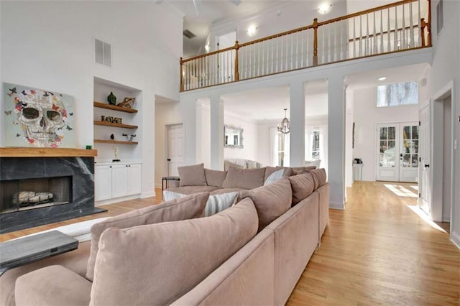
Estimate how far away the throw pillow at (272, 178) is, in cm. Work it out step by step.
Edges: (264, 181), (284, 172)
Actual span ≈ 29.9 cm
Apparent span = √((284 - 264)² + (181 - 172)²) = 22 px
Focal length ≈ 230 px
Distance = focal length × actual span / apparent span = 230 × 29.9 / 22 = 312.6 cm
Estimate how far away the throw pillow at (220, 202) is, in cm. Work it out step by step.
Edges: (203, 210), (238, 195)
Actual span ≈ 22.5 cm
Apparent span = √((238 - 203)² + (210 - 195)²) = 38 px
Distance = focal length × actual span / apparent span = 230 × 22.5 / 38 = 136.2 cm
